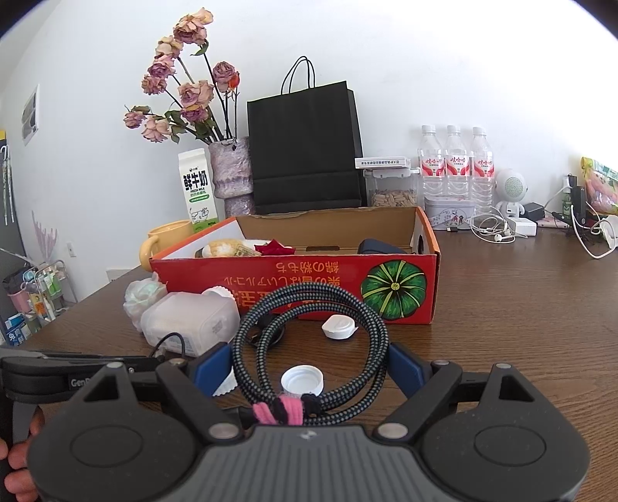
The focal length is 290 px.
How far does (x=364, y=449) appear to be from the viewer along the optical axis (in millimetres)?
50

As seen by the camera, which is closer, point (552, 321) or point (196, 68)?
point (552, 321)

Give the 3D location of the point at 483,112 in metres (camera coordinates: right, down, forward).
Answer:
(0.414, -0.398, 0.508)

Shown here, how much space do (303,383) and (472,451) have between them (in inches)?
6.36

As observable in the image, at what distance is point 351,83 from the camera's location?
58.0 centimetres

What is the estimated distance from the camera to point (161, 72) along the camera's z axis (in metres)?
0.453

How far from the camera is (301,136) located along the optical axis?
577mm

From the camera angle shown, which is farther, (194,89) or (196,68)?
(196,68)

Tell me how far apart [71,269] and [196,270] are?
1.697 m

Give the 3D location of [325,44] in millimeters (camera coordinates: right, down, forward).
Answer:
(41, -593, 546)

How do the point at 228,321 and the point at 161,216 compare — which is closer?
the point at 228,321

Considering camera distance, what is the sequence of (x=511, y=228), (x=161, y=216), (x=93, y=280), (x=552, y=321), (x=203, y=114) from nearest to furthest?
(x=552, y=321), (x=511, y=228), (x=203, y=114), (x=161, y=216), (x=93, y=280)

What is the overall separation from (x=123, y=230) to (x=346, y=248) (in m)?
1.017

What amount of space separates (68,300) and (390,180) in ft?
6.820

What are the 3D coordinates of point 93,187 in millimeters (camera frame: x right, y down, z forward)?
(-989, -421, 987)

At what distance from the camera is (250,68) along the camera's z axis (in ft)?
2.044

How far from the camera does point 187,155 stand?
0.627m

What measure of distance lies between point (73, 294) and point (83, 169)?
89.3 cm

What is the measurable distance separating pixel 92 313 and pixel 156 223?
674mm

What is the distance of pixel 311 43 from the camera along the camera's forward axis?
0.554 m

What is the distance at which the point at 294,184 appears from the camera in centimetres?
62.5

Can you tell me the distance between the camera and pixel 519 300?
10.35 inches

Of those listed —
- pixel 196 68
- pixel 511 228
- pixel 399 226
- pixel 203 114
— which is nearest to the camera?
pixel 399 226
